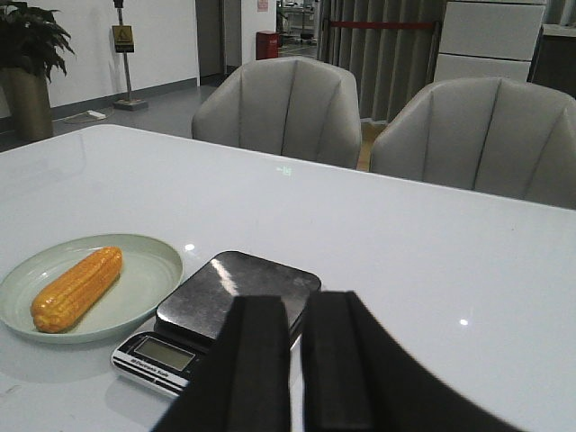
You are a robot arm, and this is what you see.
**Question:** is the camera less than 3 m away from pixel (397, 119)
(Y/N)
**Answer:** Y

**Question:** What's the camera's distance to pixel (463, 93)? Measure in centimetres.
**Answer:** 110.0

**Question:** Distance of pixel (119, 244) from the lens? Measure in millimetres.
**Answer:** 589

